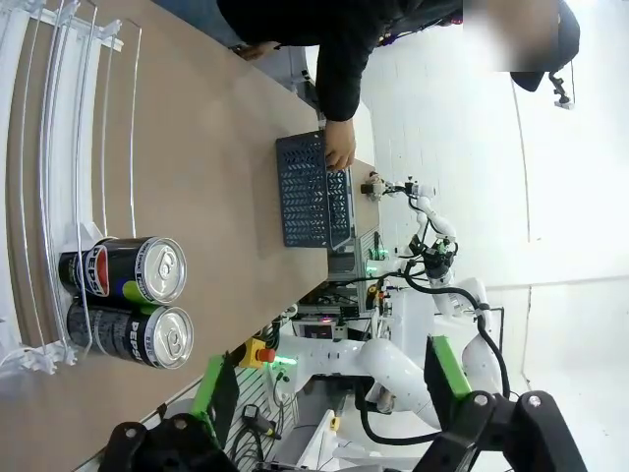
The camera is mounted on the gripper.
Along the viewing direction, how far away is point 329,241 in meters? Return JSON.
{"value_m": 0.86}
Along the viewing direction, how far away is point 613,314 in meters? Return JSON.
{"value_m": 3.67}
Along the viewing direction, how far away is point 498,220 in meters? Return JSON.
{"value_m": 4.24}
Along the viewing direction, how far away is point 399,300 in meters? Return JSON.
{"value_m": 2.97}
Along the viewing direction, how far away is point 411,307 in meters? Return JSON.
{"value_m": 2.88}
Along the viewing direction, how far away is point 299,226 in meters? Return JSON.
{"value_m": 0.87}
